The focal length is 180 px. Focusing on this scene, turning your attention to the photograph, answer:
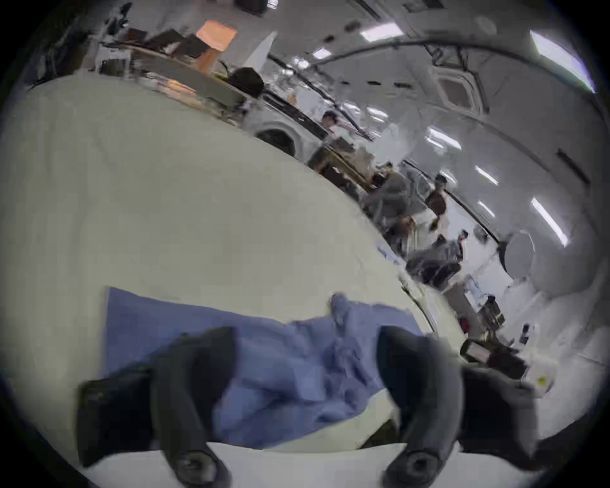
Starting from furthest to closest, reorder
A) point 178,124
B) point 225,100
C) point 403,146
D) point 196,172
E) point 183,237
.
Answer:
1. point 403,146
2. point 225,100
3. point 178,124
4. point 196,172
5. point 183,237

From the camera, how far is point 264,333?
161 millimetres

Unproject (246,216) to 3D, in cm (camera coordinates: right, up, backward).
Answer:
(-9.5, 4.5, -28.4)

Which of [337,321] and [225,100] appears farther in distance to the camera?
[225,100]

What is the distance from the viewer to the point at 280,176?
22.47 inches

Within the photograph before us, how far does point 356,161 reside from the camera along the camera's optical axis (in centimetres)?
154.1

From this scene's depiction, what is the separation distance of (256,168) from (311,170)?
0.691 metres

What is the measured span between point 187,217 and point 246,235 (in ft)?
0.281

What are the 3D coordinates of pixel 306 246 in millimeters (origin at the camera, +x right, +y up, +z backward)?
(3, -5, -347)

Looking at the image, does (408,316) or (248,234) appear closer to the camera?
(248,234)

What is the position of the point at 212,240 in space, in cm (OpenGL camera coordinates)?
(-11.1, 0.5, -20.2)

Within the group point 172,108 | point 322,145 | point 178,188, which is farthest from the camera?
point 322,145

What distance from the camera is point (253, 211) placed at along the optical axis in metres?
0.309

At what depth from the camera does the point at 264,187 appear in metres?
0.413

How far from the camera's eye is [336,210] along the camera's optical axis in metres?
0.718

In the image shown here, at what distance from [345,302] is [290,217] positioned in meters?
0.209

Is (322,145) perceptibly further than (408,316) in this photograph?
Yes

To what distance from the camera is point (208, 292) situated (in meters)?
0.155

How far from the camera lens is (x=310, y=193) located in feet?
2.159

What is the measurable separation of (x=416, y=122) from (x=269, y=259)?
7.791 meters

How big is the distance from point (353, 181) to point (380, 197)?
333 millimetres

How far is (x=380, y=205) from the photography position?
1.530 m

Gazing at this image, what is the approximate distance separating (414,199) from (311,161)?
0.927 m
